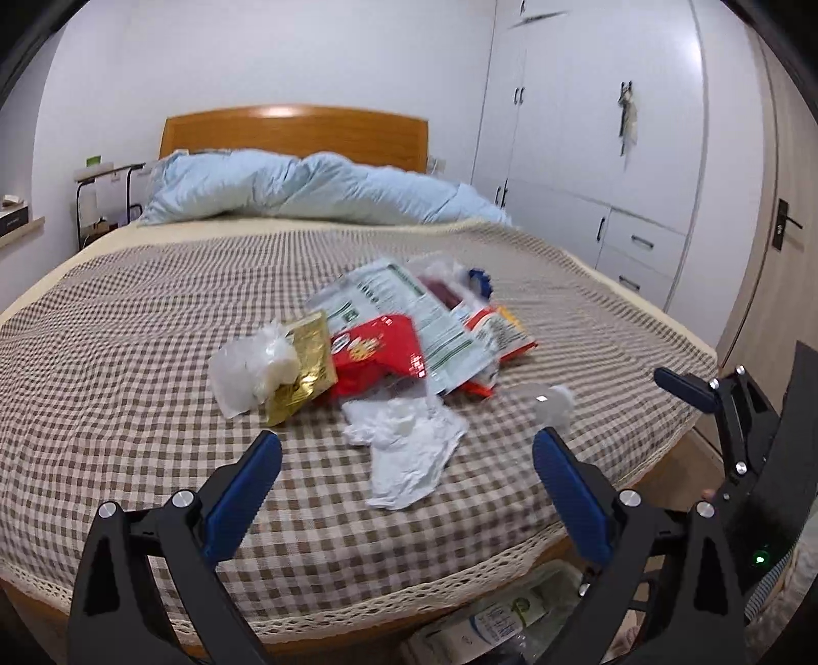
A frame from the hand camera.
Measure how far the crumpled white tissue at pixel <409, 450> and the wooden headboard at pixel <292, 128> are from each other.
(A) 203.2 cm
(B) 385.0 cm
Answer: (A) 203.2 cm
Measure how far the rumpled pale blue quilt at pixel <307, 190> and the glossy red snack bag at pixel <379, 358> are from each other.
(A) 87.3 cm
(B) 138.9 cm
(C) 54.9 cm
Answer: (A) 87.3 cm
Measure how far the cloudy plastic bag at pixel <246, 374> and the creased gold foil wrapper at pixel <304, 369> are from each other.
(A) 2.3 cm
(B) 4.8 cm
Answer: (B) 4.8 cm
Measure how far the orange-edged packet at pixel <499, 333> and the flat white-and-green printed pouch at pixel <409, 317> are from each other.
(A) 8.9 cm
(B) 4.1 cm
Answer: (A) 8.9 cm
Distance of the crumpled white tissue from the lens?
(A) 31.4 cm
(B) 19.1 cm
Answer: (B) 19.1 cm
